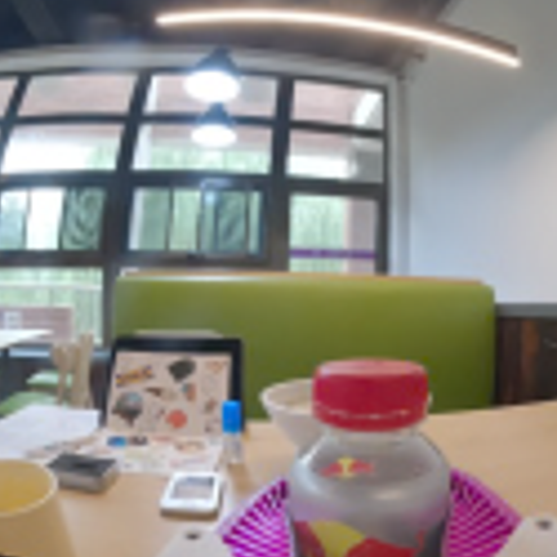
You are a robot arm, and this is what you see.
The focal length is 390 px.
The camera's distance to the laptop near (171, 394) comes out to 61 centimeters.
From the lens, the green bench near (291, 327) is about 116 centimeters away.
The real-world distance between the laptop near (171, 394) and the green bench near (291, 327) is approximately 60 centimeters.
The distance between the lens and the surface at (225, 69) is 195 centimeters.
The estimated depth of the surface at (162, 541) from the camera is 27 centimeters.
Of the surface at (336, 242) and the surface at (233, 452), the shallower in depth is the surface at (233, 452).
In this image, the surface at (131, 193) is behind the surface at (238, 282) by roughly 169 centimeters.
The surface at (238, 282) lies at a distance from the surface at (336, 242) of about 193 centimeters.
